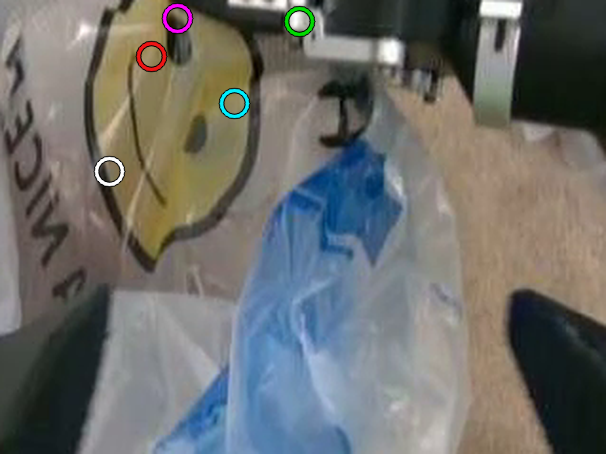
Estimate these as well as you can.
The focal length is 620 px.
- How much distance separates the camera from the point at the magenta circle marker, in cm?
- 27.5 centimetres.
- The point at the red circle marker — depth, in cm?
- 27.2 centimetres.
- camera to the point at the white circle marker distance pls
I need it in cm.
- 26.4 centimetres.
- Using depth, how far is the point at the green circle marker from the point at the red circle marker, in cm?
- 7.2 centimetres.
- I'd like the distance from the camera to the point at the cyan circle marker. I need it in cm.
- 25.7 centimetres.
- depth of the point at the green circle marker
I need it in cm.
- 24.1 centimetres.
